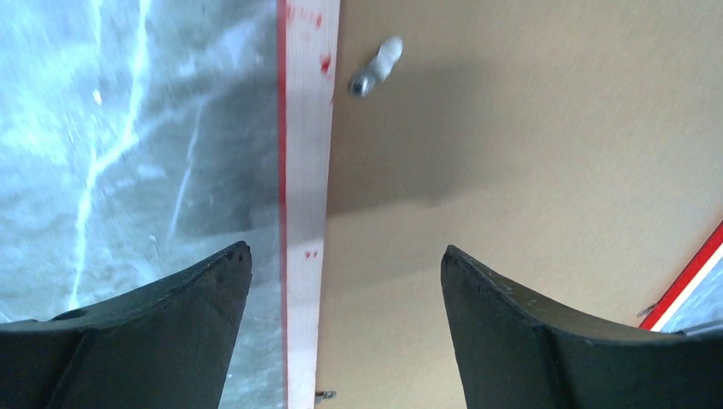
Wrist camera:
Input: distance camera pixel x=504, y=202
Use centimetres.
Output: 18.5
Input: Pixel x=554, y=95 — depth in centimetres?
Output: 15.8
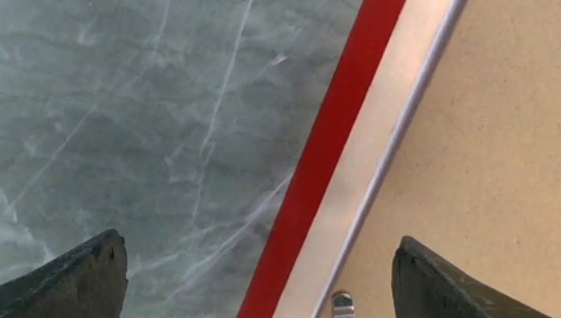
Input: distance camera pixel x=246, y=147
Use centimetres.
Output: 18.0
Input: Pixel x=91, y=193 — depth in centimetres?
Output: 16.5
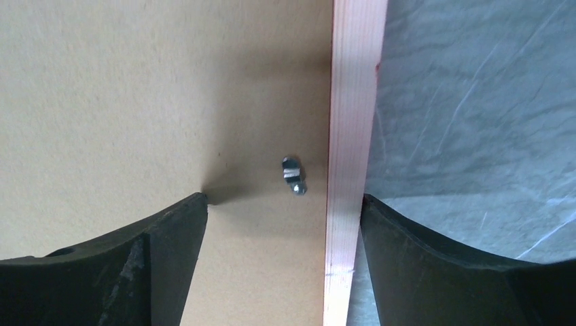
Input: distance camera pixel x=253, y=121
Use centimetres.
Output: 12.9
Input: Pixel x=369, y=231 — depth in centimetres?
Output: 13.1
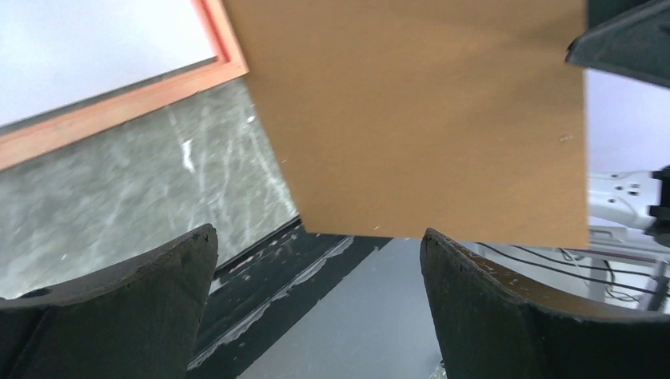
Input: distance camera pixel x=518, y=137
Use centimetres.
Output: 25.0
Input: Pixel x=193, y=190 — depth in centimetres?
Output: 34.3
